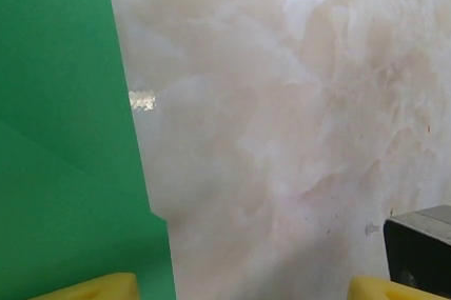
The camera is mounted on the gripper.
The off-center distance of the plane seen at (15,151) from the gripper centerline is 1.7 inches to the left.
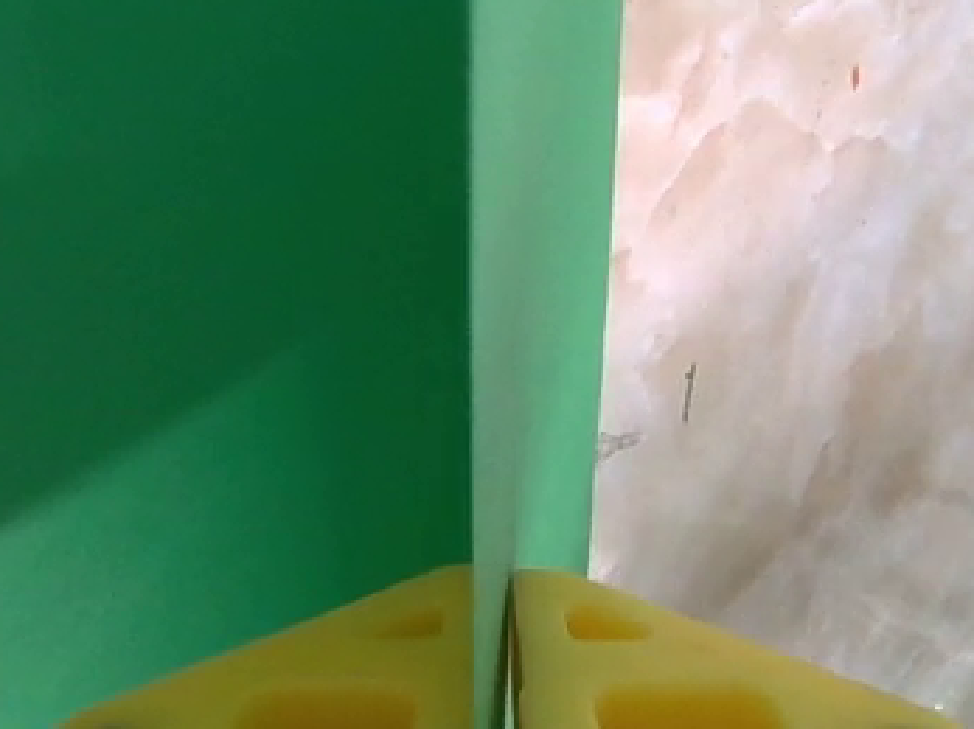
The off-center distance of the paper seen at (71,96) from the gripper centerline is 1.4 inches to the left.
